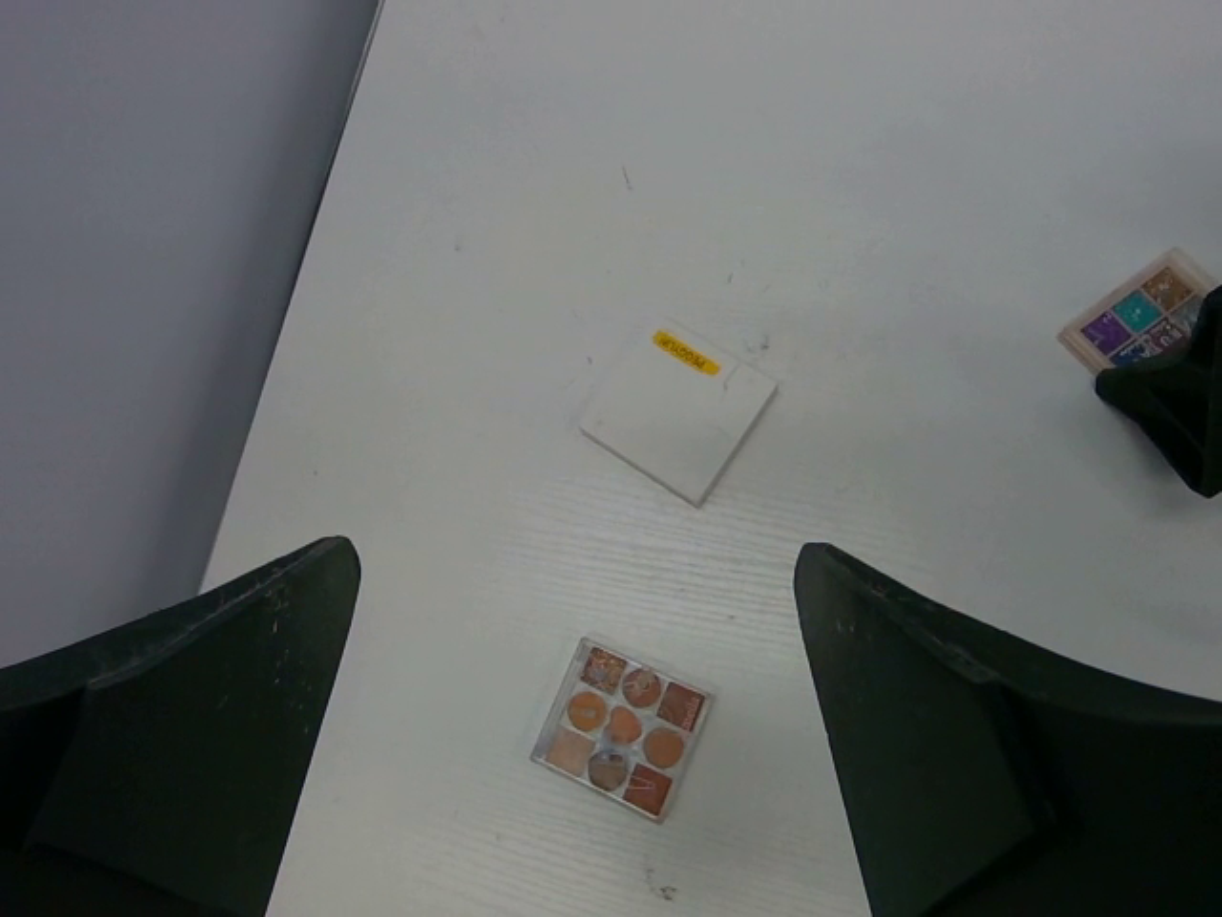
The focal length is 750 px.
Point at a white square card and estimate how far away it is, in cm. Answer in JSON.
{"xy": [676, 407], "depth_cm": 39.2}
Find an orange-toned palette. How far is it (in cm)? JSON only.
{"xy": [625, 726], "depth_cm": 36.3}
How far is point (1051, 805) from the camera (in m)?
0.066
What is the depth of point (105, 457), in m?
0.394
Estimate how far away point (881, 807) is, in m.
0.105
